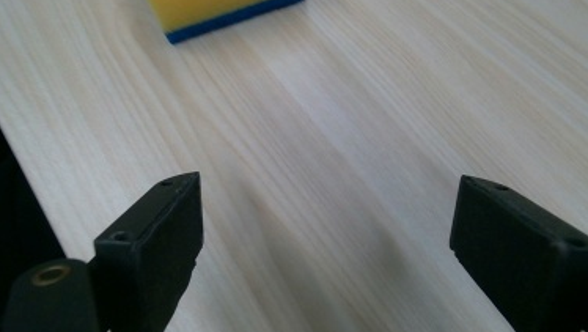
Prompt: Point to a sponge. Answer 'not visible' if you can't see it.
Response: 222,2

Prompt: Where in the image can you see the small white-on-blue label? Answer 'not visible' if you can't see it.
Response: not visible

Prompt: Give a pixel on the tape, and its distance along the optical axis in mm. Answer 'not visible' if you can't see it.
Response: not visible

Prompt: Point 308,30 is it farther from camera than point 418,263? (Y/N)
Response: Y

